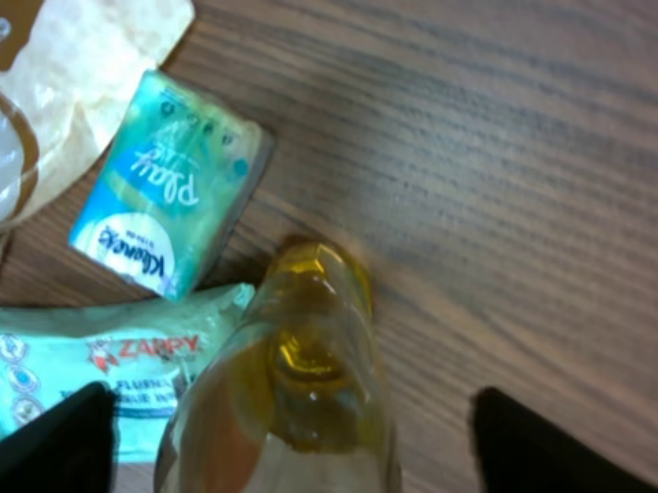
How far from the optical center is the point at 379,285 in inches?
7.61

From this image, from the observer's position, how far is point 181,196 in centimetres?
16.2

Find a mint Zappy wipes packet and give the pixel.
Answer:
(106, 362)

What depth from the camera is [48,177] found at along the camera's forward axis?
0.17 m

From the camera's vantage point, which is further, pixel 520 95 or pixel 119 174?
pixel 520 95

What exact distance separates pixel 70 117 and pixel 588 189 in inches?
8.22

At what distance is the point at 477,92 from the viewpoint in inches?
7.07

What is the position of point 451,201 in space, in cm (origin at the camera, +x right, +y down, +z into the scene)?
(5.1, -1.8, 18.7)

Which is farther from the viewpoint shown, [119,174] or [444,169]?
[444,169]

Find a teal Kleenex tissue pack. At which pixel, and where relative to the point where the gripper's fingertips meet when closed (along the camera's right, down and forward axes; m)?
(166, 185), offset (-0.056, -0.057, 0.068)

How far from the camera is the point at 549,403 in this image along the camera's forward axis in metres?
0.20

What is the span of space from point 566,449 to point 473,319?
0.426ft

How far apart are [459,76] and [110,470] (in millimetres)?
175

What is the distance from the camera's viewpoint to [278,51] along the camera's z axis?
17.8 centimetres

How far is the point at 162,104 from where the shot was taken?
0.508ft

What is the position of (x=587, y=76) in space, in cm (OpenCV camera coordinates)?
(10.1, -6.7, 17.8)

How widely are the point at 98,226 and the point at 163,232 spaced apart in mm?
25

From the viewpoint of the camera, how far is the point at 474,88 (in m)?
0.18

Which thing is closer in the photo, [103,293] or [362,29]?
[362,29]
